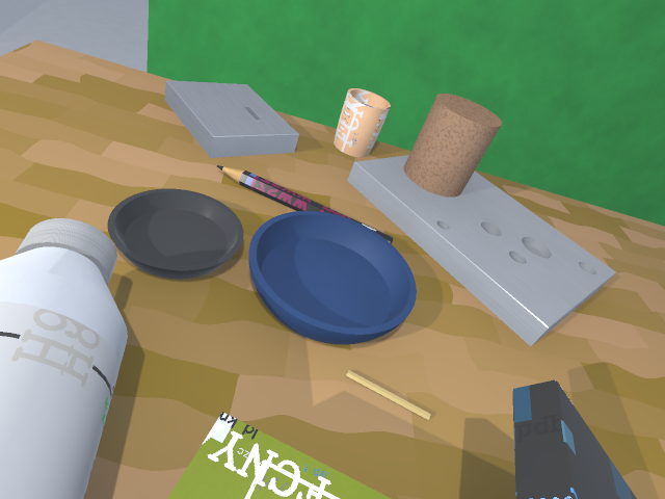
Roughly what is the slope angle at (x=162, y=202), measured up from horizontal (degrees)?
around 63 deg
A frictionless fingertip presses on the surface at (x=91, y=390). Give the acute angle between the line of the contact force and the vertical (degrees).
around 63 deg
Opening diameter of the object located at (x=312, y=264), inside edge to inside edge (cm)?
around 8cm
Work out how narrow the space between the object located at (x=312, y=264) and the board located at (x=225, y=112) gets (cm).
around 8cm
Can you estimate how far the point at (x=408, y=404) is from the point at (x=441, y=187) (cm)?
around 17cm
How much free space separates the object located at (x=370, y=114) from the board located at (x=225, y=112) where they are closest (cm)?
around 4cm
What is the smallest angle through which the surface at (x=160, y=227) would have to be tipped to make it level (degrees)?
around 0 deg
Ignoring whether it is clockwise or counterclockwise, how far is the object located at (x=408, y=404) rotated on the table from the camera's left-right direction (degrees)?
around 22 deg
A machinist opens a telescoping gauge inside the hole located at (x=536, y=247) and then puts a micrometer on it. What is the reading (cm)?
around 2cm
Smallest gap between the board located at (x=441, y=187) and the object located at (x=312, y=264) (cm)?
around 4cm
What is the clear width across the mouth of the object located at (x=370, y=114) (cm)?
around 3cm
